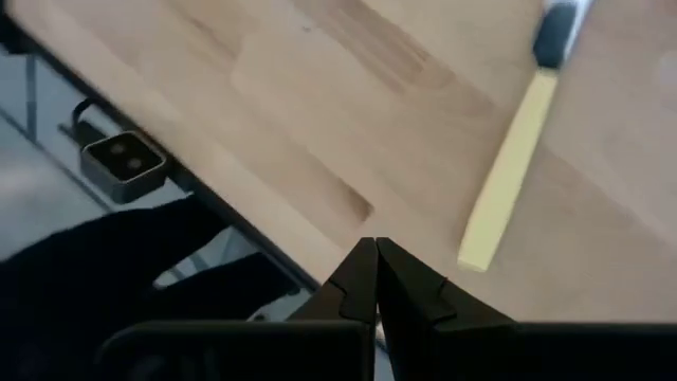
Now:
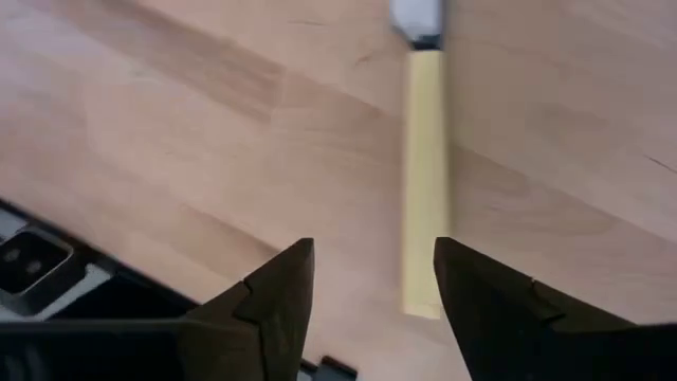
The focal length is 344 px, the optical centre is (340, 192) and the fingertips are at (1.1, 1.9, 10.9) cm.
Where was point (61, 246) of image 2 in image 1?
[156, 152]
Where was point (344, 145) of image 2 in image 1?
[456, 124]
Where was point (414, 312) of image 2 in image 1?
[469, 261]
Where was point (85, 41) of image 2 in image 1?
out of view
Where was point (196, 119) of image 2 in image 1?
[340, 77]
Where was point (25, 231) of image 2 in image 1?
[130, 132]
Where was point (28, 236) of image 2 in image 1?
[130, 137]
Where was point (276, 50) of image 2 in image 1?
[434, 43]
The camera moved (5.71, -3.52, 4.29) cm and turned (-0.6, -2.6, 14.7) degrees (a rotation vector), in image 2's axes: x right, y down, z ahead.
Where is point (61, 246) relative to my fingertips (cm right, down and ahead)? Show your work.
Same point in image 1: (156, 152)
Lens distortion: small
Without the rotation = (156, 152) rotated by (0.6, 2.6, -14.7) degrees = (171, 194)
Shift in x = 171 - 61 = 110 px
Pixels from centre = 171 - 340 = -169 px
Depth = (focal length * move right - pixels from centre * move ahead) / shift = (344 * 5.71 - (-169) * 4.29) / 110 = (1964.24 - (-725.01)) / 110 = 2689.25 / 110 = 24.4 cm
Right of the camera ≈ -20.0 cm
Down from the camera ≈ 3.9 cm
From the fingertips = (right, down, depth) - fingertips = (-20.0, 3.9, 24.4) - (1.1, 1.9, 10.9) = (-21.1, 2.0, 13.5) cm
Between the fingers? no
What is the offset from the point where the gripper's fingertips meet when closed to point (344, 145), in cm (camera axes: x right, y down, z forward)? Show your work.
Same point in image 1: (456, 124)
Lens distortion: small
Without the rotation = (456, 124) rotated by (0.6, 2.6, -14.7) degrees = (452, 89)
Shift in x = 452 - 344 = 108 px
Pixels from centre = 452 - 340 = 112 px
Depth = (focal length * move right - pixels from centre * move ahead) / shift = (344 * 5.71 - 112 * 4.29) / 108 = (1964.24 - 480.48) / 108 = 1483.76 / 108 = 13.7 cm
Right of the camera = (x - centre x) * depth / focal length = (344 - 340) * 13.7 / 344 = 0.2 cm
Down from the camera = (y - centre y) * depth / focal length = (145 - 192) * 13.7 / 344 = -1.9 cm
From the fingertips = (right, down, depth) - fingertips = (0.2, -1.9, 13.7) - (1.1, 1.9, 10.9) = (-0.9, -3.8, 2.8) cm
Between the fingers? no
